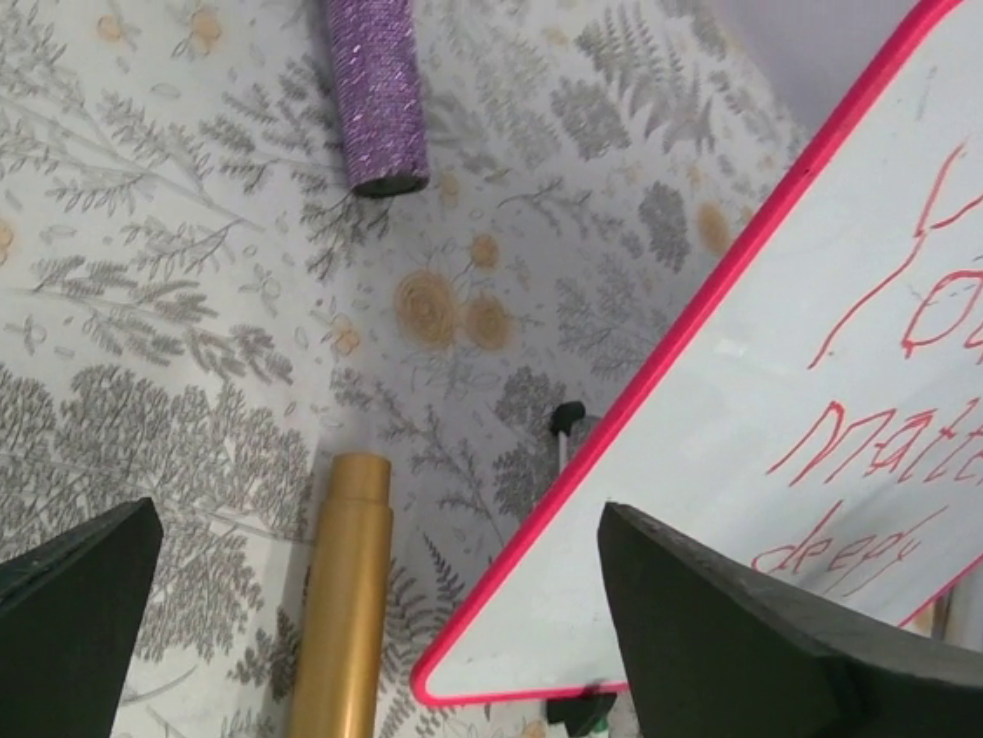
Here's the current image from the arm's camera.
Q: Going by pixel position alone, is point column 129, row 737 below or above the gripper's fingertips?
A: below
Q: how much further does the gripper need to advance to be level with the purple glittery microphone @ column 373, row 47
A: 25.4 centimeters
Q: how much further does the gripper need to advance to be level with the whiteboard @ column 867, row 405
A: 11.3 centimeters
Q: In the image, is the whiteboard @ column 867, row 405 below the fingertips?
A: no
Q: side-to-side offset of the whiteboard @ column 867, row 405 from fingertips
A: right by 19.2 centimeters
